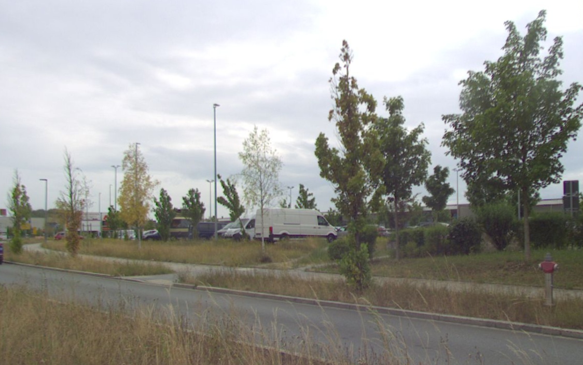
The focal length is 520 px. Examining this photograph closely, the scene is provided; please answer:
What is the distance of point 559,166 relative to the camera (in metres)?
15.7

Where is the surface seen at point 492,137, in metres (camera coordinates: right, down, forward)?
(6.11, -1.34, 15.39)

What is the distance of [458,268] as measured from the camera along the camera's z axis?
1713 centimetres

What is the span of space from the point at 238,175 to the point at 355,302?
16569mm

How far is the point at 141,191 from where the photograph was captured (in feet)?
117

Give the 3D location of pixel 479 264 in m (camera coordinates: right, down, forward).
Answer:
(6.53, 2.73, 17.33)

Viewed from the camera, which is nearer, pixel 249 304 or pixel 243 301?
pixel 249 304

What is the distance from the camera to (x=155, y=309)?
1061 cm

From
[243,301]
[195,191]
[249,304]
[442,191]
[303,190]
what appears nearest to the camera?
[249,304]

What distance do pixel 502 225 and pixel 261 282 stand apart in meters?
12.6

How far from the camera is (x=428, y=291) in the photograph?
1142cm

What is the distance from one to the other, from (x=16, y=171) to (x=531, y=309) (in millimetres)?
34003

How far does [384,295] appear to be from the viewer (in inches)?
431

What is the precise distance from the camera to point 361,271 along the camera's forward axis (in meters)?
12.4

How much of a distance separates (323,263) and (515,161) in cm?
967

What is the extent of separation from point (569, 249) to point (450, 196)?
1856 cm

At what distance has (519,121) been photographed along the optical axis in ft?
49.4

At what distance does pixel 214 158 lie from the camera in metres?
40.7

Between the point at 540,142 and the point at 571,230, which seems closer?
the point at 540,142

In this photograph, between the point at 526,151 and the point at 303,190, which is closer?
the point at 526,151

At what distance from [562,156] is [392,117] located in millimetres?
6489

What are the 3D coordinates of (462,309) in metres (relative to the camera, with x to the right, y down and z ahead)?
(3.21, 2.31, 9.35)

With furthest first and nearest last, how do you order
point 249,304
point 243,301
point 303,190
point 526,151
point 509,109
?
1. point 303,190
2. point 526,151
3. point 509,109
4. point 243,301
5. point 249,304
